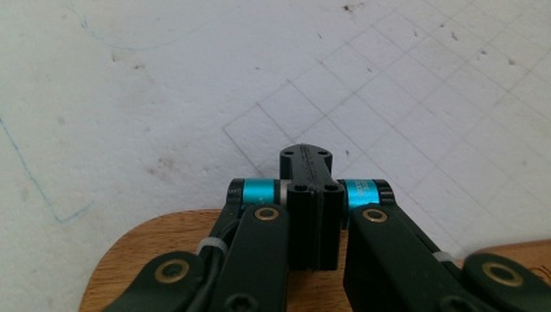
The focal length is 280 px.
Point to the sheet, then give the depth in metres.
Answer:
(161, 98), 0.130 metres

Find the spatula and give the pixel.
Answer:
(156, 237)

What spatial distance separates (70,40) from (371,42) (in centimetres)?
15.5

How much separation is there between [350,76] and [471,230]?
0.276ft

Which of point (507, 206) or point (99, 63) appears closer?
point (507, 206)

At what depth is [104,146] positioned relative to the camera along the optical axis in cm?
12.0

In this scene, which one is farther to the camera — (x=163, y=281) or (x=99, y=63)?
(x=99, y=63)

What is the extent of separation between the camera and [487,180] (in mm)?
118

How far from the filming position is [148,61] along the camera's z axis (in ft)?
0.455

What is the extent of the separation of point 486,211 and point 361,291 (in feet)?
0.276

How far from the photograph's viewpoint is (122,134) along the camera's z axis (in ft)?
0.401

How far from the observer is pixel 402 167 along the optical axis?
11.9cm

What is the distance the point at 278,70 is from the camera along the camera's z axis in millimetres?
139

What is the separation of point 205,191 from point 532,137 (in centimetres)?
14.6

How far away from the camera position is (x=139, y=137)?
12.2 centimetres

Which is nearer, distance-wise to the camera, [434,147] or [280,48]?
[434,147]

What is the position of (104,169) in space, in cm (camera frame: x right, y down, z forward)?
(-7.0, 0.6, 11.5)

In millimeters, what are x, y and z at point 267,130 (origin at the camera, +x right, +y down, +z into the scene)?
(-4, -11, 125)

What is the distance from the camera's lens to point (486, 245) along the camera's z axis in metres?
0.107
